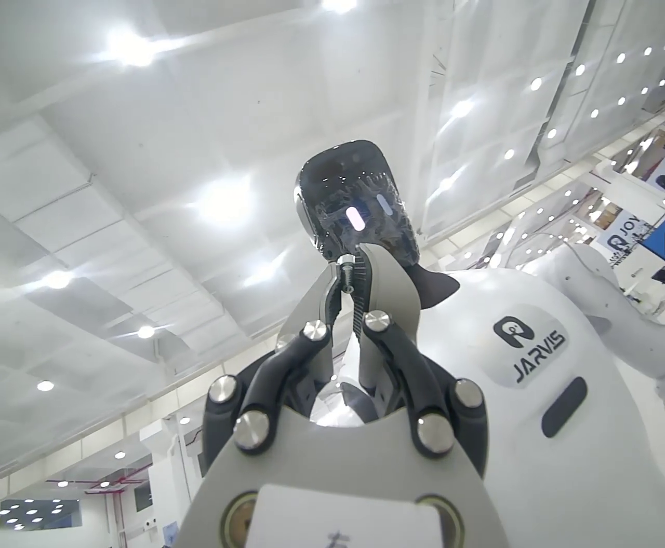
What distance is the point at <124, 368> from the camera at? 4.14 m
how far away is the point at <124, 368> from the point at <209, 415> 5.93 m
Depth comparison between the point at <493, 374> and the point at <502, 44>: which is farther? The point at <502, 44>
I need to know: is the point at <427, 166> over 6 m from the camera? Answer yes or no. No
